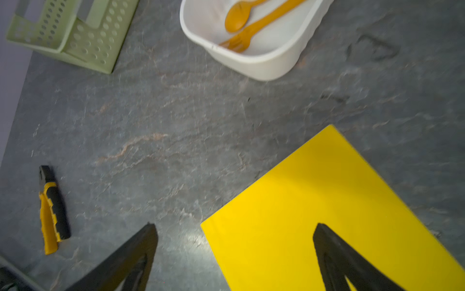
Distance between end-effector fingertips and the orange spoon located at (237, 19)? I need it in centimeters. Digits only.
25.9
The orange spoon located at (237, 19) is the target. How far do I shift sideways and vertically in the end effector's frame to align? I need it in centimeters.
right: 0.7, up: 12.8
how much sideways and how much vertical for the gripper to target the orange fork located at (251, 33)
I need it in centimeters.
right: 2.6, up: 11.0
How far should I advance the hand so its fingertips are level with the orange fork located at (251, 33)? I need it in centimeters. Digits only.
20.9
